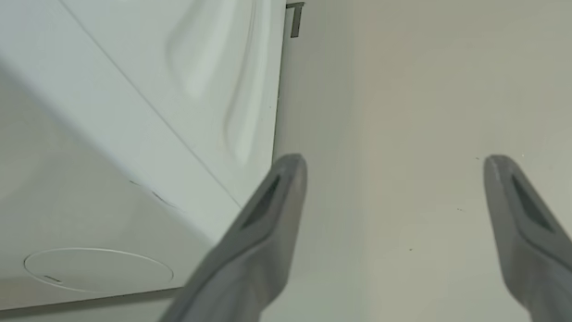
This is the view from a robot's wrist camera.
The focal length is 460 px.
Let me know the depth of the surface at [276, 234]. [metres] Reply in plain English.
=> About 0.082 meters.
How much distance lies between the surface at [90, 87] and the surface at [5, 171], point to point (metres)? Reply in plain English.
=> The distance is about 0.069 meters.
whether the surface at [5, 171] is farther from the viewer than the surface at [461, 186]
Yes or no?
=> no
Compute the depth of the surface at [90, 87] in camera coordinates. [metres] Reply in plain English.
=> 0.253 meters.
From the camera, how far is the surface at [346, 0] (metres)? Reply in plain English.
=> Maybe 0.639 meters.
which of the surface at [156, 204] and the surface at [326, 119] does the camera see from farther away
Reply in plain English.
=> Looks like the surface at [326, 119].
